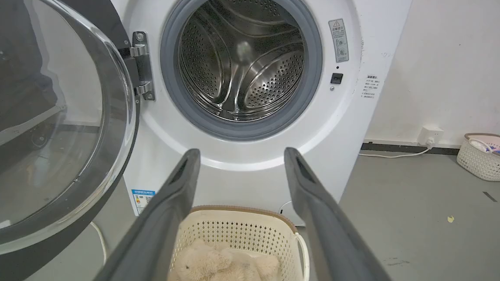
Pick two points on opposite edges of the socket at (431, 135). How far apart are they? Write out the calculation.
Physical size: about 10.9 cm
Edges: (419, 135), (442, 135)
Size in pixels = 442 - 419 = 23 px
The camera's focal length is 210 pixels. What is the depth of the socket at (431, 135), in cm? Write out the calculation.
Depth = focal length * physical size / size in pixels = 210 * 10.9 / 23 = 99.5 cm
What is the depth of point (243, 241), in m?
0.585
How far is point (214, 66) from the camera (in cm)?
77.1
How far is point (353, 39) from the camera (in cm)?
40.9
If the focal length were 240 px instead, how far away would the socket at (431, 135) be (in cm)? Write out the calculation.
Depth = focal length * physical size / size in pixels = 240 * 10.9 / 23 = 113.7 cm
